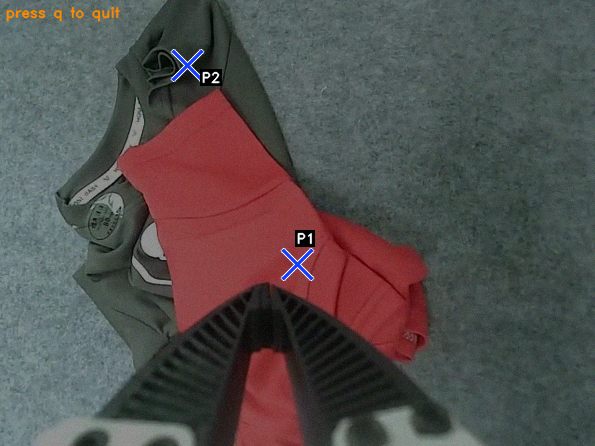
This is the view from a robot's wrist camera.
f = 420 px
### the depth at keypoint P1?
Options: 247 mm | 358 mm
247 mm

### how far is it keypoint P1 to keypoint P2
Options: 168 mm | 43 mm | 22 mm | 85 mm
168 mm

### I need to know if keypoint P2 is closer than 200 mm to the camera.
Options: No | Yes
No

